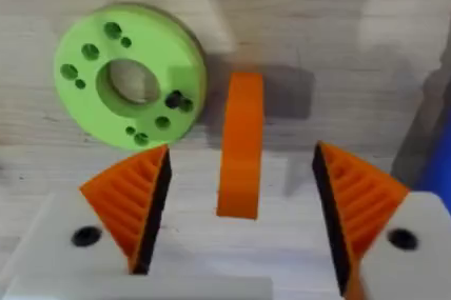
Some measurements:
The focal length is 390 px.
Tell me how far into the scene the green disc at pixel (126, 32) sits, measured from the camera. Roughly 209 mm
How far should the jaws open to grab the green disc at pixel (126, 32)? Roughly 88 mm
